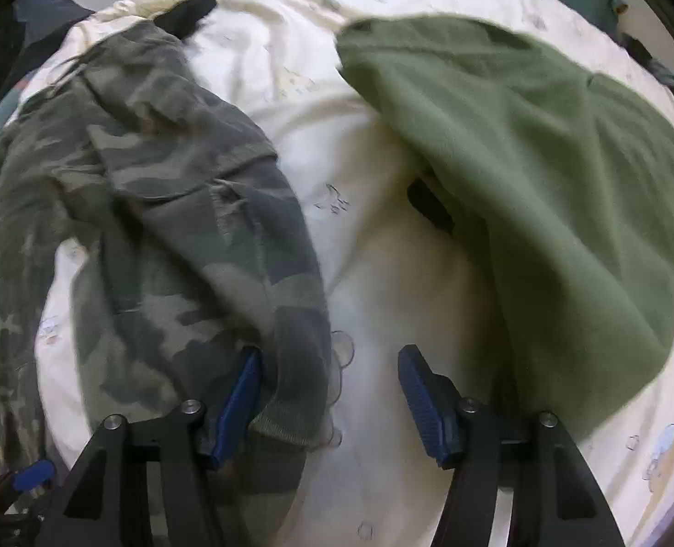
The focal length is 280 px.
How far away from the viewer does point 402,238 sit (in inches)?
5.34

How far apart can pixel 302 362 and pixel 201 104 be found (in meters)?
0.160

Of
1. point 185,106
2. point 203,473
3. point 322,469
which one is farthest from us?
point 185,106

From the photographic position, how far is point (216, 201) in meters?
0.122

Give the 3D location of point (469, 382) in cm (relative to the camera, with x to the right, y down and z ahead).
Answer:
(6.0, 4.9, 11.2)

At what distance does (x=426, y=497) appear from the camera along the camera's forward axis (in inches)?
3.67

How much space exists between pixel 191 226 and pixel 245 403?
8.3 centimetres

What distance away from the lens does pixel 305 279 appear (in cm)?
11.7

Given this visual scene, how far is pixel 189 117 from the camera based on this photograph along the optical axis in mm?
136

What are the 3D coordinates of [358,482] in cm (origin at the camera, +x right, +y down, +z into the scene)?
(1.1, 9.7, 10.5)

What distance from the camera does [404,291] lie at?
12.9 cm

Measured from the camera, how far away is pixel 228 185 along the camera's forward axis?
0.123m

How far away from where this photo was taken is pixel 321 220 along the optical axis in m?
0.148

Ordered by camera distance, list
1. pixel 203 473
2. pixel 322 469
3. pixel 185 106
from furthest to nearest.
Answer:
pixel 185 106 > pixel 322 469 > pixel 203 473

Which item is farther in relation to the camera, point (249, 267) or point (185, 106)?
point (185, 106)

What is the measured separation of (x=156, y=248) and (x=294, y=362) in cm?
10.4

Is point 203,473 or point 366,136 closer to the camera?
point 203,473

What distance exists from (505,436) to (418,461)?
0.058 meters

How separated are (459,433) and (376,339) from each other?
0.212 ft

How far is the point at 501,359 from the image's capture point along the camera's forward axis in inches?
4.38

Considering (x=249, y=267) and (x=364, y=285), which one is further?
(x=364, y=285)

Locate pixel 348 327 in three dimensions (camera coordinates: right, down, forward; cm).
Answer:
(0.5, 2.5, 13.0)

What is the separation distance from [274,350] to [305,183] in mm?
97
